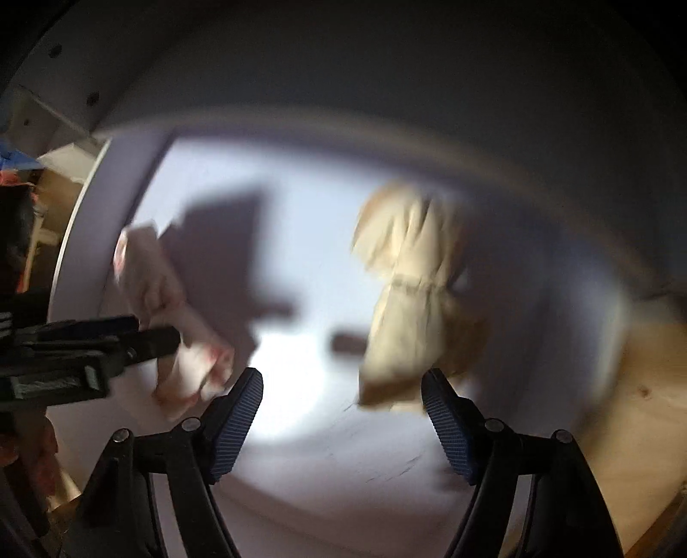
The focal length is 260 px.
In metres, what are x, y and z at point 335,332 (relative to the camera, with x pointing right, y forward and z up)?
(-0.001, 0.201, -0.026)

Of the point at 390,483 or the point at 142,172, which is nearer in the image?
the point at 390,483

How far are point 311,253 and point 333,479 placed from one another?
193 mm

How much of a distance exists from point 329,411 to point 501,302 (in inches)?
6.46

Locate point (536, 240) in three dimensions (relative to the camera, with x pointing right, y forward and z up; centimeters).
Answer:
(18.6, 19.1, 5.4)

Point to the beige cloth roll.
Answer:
(408,301)

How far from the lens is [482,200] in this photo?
0.660 ft

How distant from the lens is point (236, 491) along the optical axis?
0.20 meters

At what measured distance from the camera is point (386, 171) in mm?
215

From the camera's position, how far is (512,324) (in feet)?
0.60

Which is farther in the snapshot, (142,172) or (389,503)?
(142,172)

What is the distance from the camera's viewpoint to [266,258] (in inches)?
8.72

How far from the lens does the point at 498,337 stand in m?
0.18

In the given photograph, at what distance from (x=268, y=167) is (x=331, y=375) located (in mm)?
202

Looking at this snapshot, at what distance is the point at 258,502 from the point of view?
193mm

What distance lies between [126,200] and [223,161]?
0.14 metres

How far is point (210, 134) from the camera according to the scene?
24.8cm
